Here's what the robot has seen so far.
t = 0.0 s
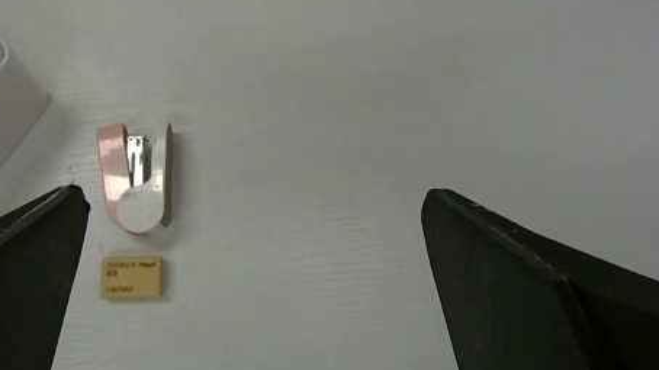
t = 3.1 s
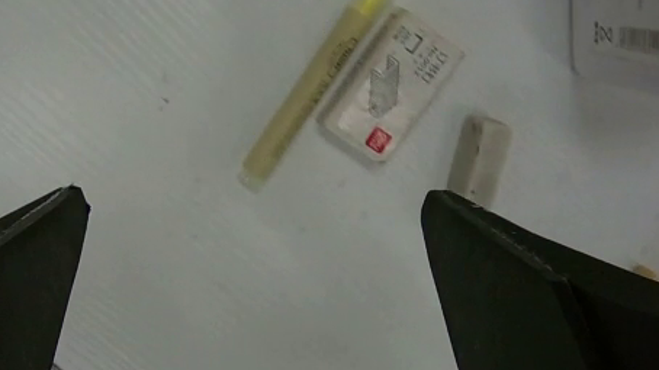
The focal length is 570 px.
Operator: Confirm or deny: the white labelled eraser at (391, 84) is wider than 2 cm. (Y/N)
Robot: Y.
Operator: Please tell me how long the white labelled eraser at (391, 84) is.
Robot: 5.2 cm or so.
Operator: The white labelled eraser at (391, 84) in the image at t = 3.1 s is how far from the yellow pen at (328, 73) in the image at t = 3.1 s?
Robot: Around 2.4 cm, point to point.
